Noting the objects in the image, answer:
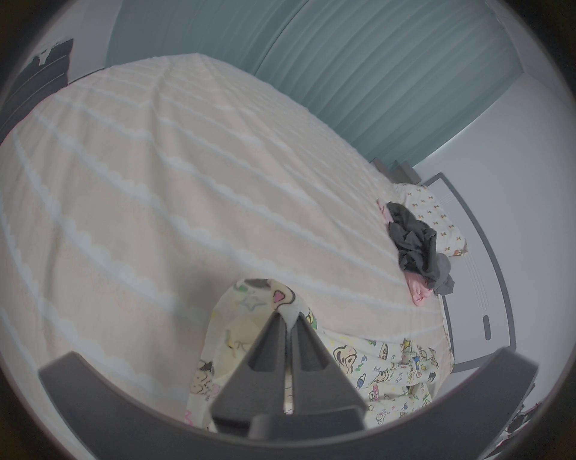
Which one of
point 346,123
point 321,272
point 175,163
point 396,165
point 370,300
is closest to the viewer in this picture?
point 175,163

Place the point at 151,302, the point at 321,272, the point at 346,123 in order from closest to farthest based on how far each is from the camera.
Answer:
the point at 151,302 < the point at 321,272 < the point at 346,123

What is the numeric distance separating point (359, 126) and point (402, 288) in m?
1.302

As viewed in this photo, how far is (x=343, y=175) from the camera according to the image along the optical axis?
0.509 m

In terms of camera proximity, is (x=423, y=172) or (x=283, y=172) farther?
(x=423, y=172)

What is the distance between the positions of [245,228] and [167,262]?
0.098 metres

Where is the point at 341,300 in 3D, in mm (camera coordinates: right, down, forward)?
(86, 112, 223)

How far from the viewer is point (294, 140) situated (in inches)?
16.55

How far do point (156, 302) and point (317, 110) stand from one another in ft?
4.663

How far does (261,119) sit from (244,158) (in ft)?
0.696

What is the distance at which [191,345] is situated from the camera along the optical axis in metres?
0.099

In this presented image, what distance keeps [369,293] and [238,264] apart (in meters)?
0.256

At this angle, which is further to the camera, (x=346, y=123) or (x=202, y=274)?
(x=346, y=123)

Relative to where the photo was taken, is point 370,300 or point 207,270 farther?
point 370,300

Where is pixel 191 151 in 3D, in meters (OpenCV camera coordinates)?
(-0.143, -0.117, 0.195)

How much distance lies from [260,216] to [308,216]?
0.097 m

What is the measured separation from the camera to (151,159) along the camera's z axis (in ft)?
0.481

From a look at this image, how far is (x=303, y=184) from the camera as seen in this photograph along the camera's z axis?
318 mm

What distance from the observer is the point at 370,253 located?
34.8cm

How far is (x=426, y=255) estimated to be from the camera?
428 mm

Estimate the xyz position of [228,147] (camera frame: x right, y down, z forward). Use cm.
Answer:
(-10.4, -14.5, 24.4)

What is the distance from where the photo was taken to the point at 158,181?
0.144 meters

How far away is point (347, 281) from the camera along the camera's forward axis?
252 millimetres
